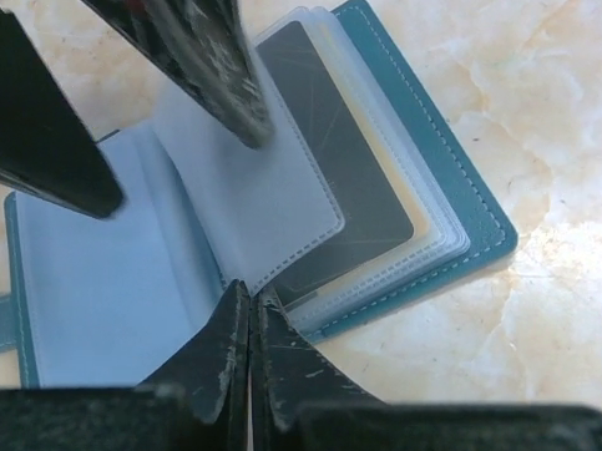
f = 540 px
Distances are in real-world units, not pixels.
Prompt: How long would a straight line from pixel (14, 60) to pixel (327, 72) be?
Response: 9.2 centimeters.

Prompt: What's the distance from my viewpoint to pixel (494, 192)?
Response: 15.9 centimeters.

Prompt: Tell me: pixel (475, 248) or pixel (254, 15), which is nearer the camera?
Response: Pixel (475, 248).

